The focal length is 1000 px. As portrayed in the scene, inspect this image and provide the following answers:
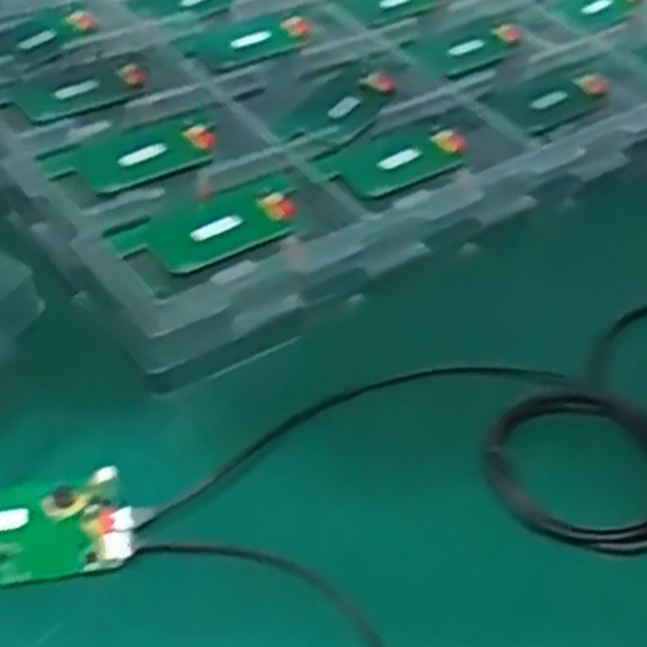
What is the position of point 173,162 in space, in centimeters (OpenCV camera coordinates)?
(-10.5, -11.2, 70.4)

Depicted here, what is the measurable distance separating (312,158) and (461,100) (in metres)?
0.136

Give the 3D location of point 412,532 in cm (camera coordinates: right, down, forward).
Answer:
(4.7, 11.1, 53.0)

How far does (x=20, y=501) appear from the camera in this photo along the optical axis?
1.722 ft

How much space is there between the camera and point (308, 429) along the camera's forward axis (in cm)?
56.9

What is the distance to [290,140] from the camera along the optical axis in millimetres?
726

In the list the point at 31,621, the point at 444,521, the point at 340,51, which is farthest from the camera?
the point at 340,51

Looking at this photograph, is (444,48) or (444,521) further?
(444,48)

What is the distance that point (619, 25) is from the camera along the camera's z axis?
0.881 meters

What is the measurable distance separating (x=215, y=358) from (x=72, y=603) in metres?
0.174

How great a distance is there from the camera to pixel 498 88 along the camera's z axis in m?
0.802

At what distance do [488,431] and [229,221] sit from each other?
0.218 m

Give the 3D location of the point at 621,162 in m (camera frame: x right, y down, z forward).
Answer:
(0.224, -0.121, 0.757)

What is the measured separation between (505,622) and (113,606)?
0.194 metres

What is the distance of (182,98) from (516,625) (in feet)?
1.507

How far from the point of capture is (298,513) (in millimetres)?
531

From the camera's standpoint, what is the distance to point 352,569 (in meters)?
0.514

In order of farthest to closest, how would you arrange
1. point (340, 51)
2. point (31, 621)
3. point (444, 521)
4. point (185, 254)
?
1. point (340, 51)
2. point (185, 254)
3. point (444, 521)
4. point (31, 621)

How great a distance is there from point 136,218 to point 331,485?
234mm

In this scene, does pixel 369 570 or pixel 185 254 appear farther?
pixel 185 254

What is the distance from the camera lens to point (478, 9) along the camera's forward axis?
34.87 inches

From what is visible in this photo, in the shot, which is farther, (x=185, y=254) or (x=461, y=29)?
(x=461, y=29)

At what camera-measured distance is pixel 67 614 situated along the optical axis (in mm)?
484
